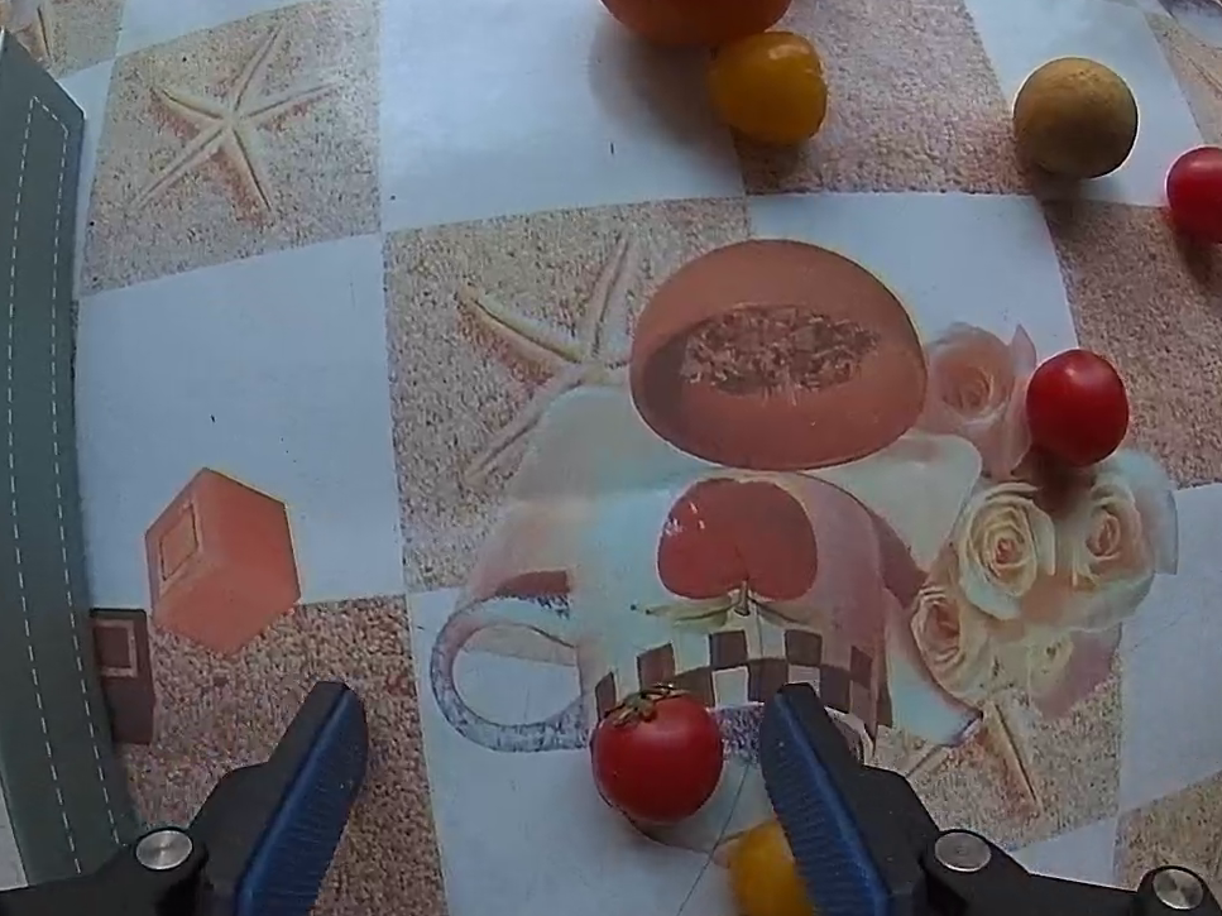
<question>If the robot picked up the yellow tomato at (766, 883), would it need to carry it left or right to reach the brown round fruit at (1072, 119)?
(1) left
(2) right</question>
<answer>(2)</answer>
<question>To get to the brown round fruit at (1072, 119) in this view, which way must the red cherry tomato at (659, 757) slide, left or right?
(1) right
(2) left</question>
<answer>(1)</answer>
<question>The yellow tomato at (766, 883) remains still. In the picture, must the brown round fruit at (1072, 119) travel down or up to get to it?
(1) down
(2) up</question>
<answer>(1)</answer>
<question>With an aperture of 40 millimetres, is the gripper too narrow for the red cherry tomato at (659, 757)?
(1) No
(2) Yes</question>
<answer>(1)</answer>
